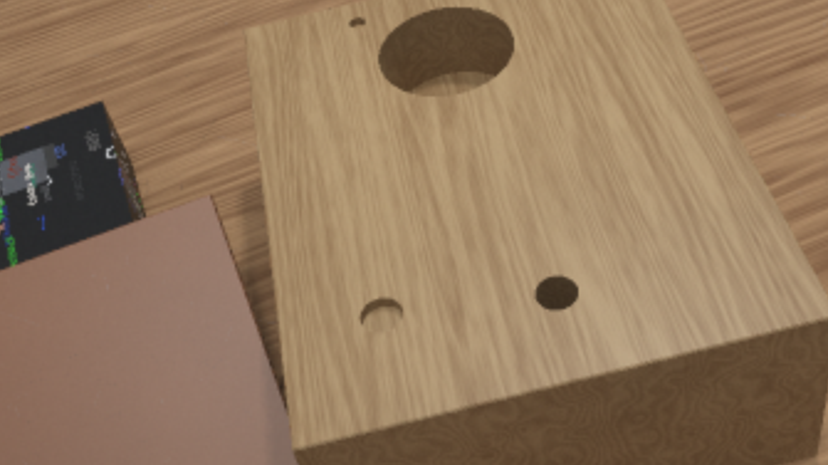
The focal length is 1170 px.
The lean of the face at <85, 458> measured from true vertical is 67 degrees.
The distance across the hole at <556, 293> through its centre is 1.2 centimetres.
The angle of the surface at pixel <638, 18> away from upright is 90 degrees.
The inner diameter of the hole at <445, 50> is 4.5 centimetres.
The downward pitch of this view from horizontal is 48 degrees.
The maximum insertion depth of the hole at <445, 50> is 2.9 centimetres.
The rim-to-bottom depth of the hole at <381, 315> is 0.4 centimetres.
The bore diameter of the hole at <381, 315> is 1.2 centimetres.
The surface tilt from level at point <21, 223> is 0 degrees.
